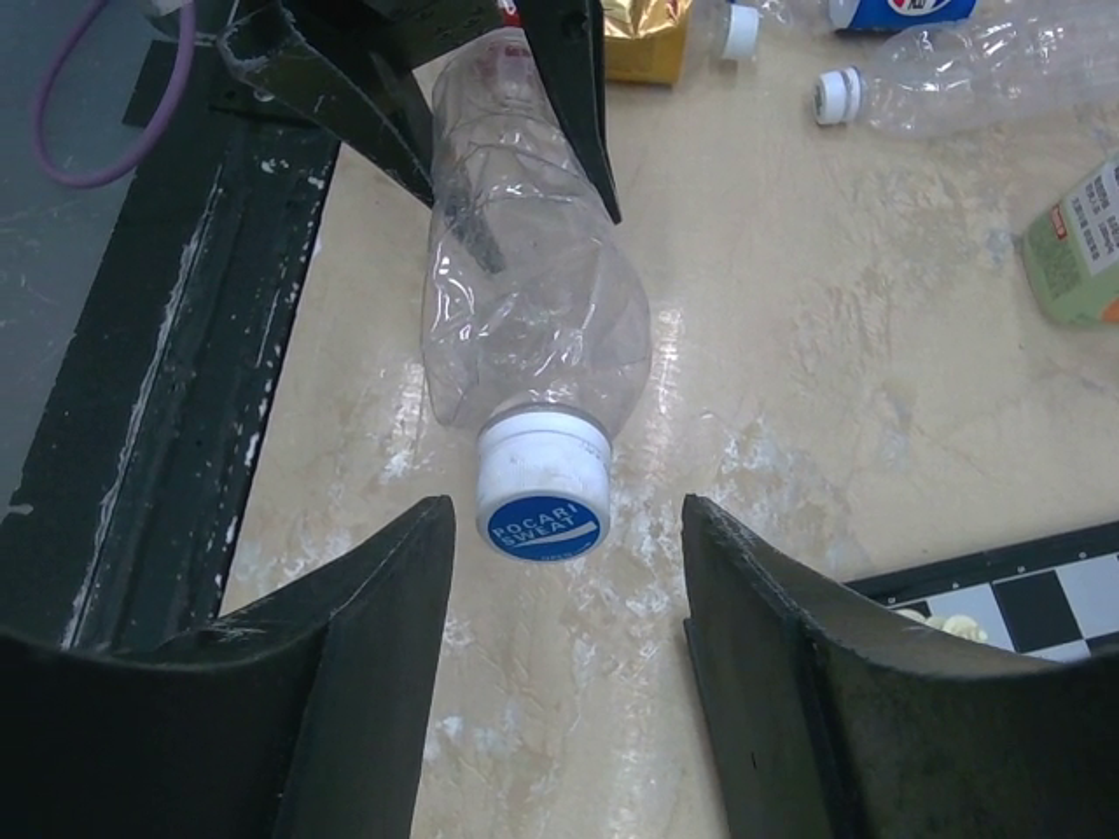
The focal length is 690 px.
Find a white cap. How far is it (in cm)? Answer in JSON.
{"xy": [542, 458], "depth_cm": 14.4}
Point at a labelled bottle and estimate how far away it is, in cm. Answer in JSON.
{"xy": [534, 301], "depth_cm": 17.0}
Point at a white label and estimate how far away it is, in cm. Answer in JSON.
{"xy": [1093, 201], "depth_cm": 36.9}
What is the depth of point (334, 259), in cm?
40.1
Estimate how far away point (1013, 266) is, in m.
0.42
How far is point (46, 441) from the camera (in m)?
0.35
